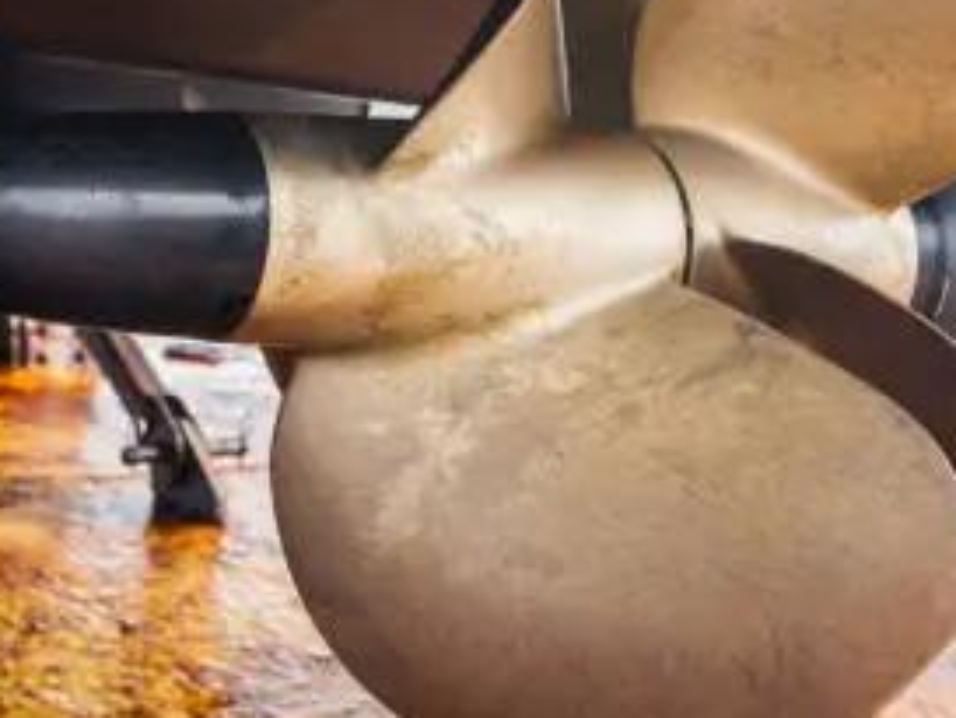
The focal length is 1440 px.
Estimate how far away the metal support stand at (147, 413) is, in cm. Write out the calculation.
Edge pixels: (119, 334), (195, 526)
Actual size ≈ 29.7 cm
Apparent size = √((195 − 119)² + (526 − 334)²) = 206 px
Depth = focal length × actual size / apparent size = 1440 × 29.7 / 206 = 207.6 cm
